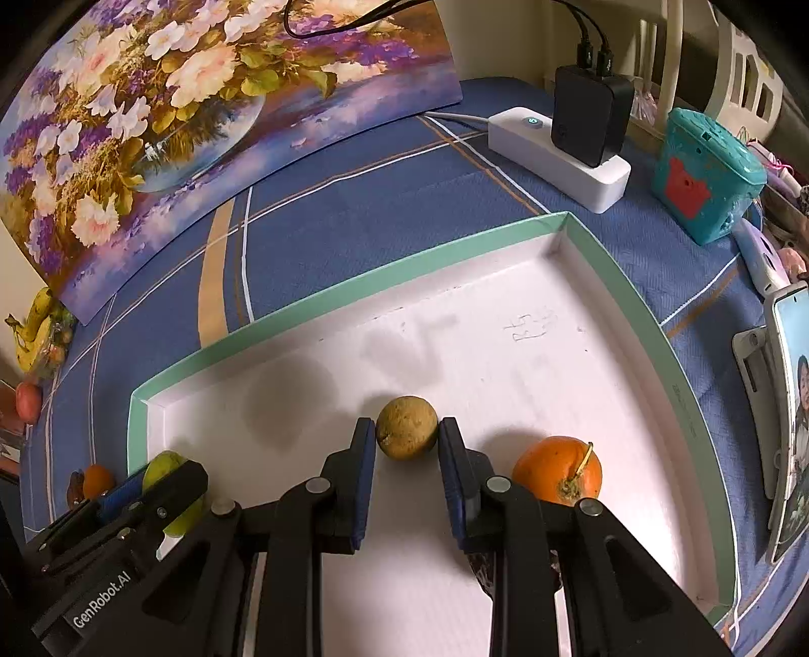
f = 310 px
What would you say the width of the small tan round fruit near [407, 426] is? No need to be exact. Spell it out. Two centimetres
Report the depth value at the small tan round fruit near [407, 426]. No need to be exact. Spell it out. Eleven centimetres
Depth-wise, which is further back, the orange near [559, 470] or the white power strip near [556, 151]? The white power strip
